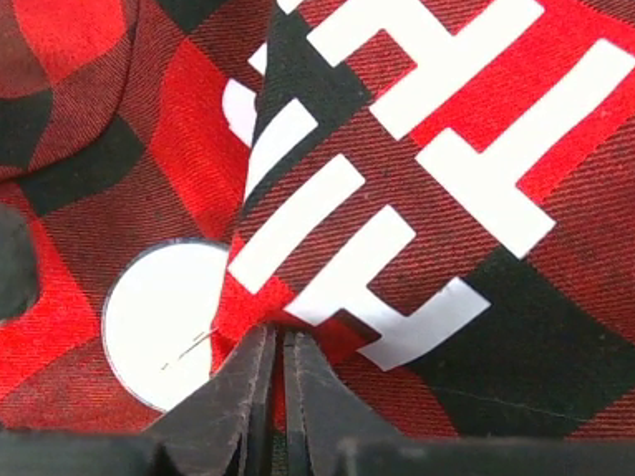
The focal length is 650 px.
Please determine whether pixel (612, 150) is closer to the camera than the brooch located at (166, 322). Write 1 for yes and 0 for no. 1
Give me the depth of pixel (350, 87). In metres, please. 0.129 metres.
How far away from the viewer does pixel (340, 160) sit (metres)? 0.126 metres.
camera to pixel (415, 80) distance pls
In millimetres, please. 125 millimetres.
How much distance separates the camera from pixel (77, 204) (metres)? 0.180 metres.
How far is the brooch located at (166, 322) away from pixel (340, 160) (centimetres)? 6.2 centimetres.
